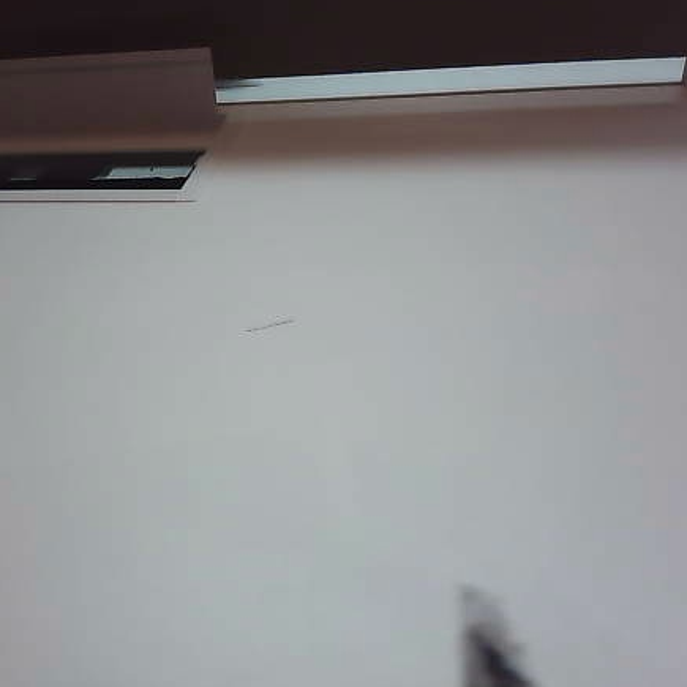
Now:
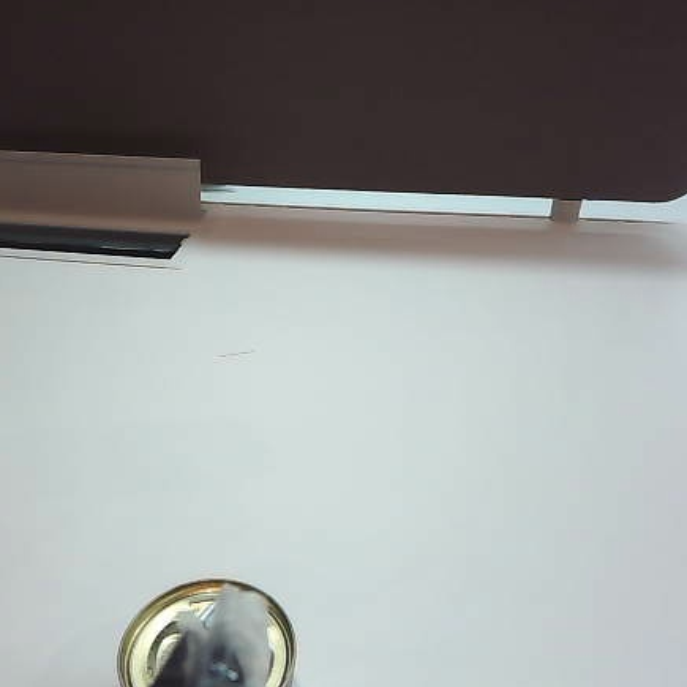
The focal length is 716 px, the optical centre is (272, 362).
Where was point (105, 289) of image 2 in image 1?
[99, 238]
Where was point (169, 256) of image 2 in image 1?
[180, 185]
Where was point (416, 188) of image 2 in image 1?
[498, 59]
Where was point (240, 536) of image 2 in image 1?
[289, 649]
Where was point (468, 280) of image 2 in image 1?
[582, 185]
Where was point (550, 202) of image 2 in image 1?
[682, 62]
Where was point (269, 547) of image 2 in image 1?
[334, 670]
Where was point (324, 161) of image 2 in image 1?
[373, 34]
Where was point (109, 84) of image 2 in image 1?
out of view
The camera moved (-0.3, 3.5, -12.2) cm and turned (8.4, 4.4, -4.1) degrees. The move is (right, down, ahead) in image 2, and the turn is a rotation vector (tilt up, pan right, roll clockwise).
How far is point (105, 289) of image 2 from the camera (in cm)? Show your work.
Same point in image 1: (99, 238)
Lens distortion: small
Without the rotation = (99, 238) rotated by (-8.4, -4.4, 4.1) degrees = (49, 329)
Disparity in x = 49 − 105 = -56 px
Pixels from centre = 49 − 272 = -223 px
Depth = (focal length × move right − pixels from centre × move ahead) ÷ disparity = (716 × (-0.3) − (-223) × (-12.2)) ÷ (-56) = (-214.8 − 2720.6) ÷ (-56) = -2935.4 ÷ (-56) = 52.4 cm
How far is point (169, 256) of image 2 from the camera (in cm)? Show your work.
Same point in image 1: (180, 185)
Lens distortion: small
Without the rotation = (180, 185) rotated by (-8.4, -4.4, 4.1) degrees = (136, 284)
Disparity in x = 136 − 169 = -33 px
Pixels from centre = 136 − 272 = -136 px
Depth = (focal length × move right − pixels from centre × move ahead) ÷ disparity = (716 × (-0.3) − (-136) × (-12.2)) ÷ (-33) = (-214.8 − 1659.2) ÷ (-33) = -1874 ÷ (-33) = 56.8 cm
